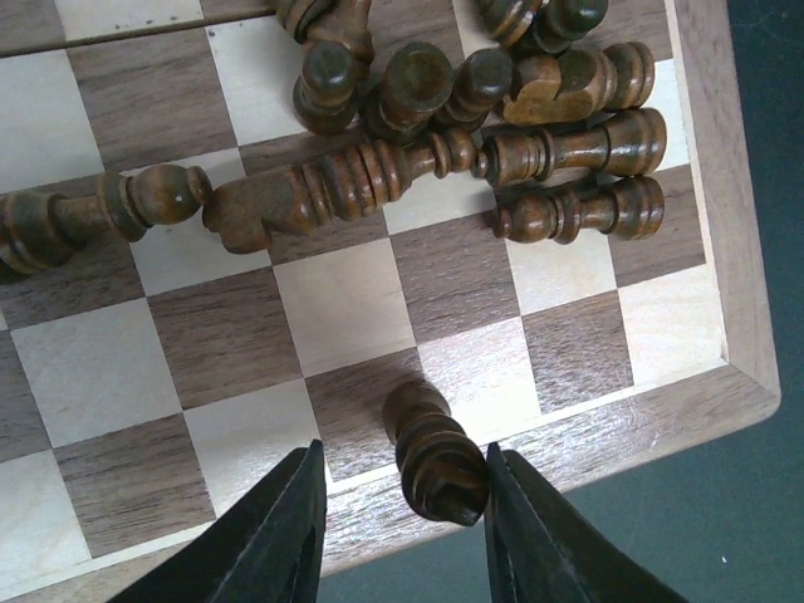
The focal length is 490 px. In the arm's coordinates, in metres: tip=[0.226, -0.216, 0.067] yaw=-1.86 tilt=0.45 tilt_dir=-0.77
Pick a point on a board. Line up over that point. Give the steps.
Board: pixel (168, 363)
Where the gripper would land: (407, 475)
Offset right in the picture ≈ -0.052 m
Offset up in the picture ≈ 0.017 m
Picture right, in the arm's axes = (cos(yaw), sin(yaw)) = (cos(-1.86), sin(-1.86)) = (-0.285, -0.958)
Picture up, in the arm's axes = (-sin(yaw), cos(yaw)) = (0.958, -0.285)
Move = offset right × picture right + offset up × picture up = -0.052 × (-0.285, -0.958) + 0.017 × (0.958, -0.285) = (0.031, 0.045) m
Goal = tip + move = (0.226, -0.216) + (0.031, 0.045) = (0.257, -0.171) m
Distance to move = √(0.031² + 0.045²) = 0.055 m
Lined up already (within 0.02 m)? 0.055 ≥ 0.02, so no
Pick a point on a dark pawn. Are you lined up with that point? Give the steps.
Dark pawn: pixel (324, 99)
Where the gripper would land: (407, 475)
Offset right in the picture ≈ -0.015 m
Offset up in the picture ≈ 0.075 m
Picture right, in the arm's axes = (cos(yaw), sin(yaw)) = (cos(-1.86), sin(-1.86)) = (-0.285, -0.958)
Picture up, in the arm's axes = (-sin(yaw), cos(yaw)) = (0.958, -0.285)
Move = offset right × picture right + offset up × picture up = -0.015 × (-0.285, -0.958) + 0.075 × (0.958, -0.285) = (0.076, -0.007) m
Goal = tip + move = (0.226, -0.216) + (0.076, -0.007) = (0.302, -0.223) m
Distance to move = √(0.076² + (-0.007)²) = 0.076 m
Lined up (within 0.02 m)? 0.076 ≥ 0.02, so no
